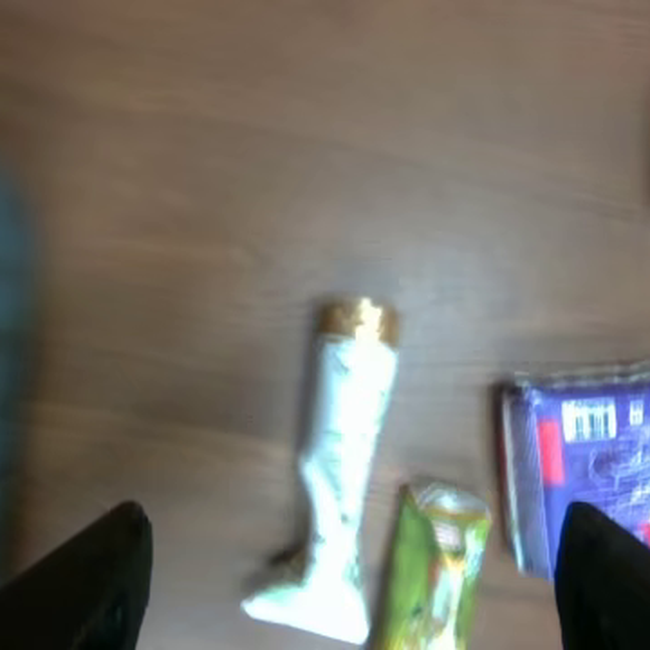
[request] As a shutter curtain closes across the frame starting from the right, which is hidden last, the gold cap located at (354, 316) or the glossy purple foil snack packet located at (612, 441)?
[reply] the gold cap
[request] To get the glossy purple foil snack packet located at (612, 441) more centred, should the arm rotate the camera a bit right?
[reply] yes
[request] In a mirror-image copy of this photo, is the striped barcode located at (587, 414) to the left or right of the gold cap located at (354, 316)?
[reply] left
[request] Starting a slow downward pan at the top of the picture, which would a viewer see before the other: the gold cap located at (354, 316) or the striped barcode located at (587, 414)?
[reply] the gold cap
[request] Someone directly in front of the camera, looking back at it, wants to face the striped barcode located at (587, 414). Should they turn right or left?
[reply] left
